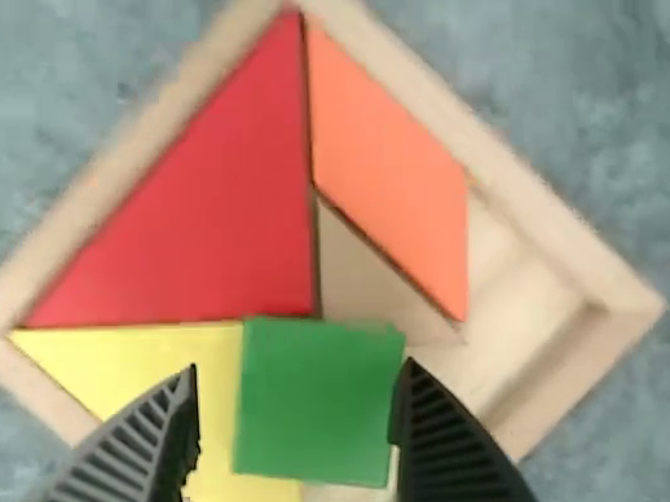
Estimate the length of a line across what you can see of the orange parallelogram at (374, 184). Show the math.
True size: about 2.7 cm
Opposite edges: (345, 215), (427, 130)
Size in pixels = sqrt((427 - 345)^2 + (215 - 130)^2) = 118 px
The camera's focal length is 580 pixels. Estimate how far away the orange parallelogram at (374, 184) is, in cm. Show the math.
Distance = focal length * true size / size in pixels = 580 * 2.7 / 118 = 13.3 cm
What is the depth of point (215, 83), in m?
0.134
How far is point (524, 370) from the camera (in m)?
0.145
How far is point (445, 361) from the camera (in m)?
0.146
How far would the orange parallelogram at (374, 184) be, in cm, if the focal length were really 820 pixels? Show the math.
Distance = focal length * true size / size in pixels = 820 * 2.7 / 118 = 18.8 cm
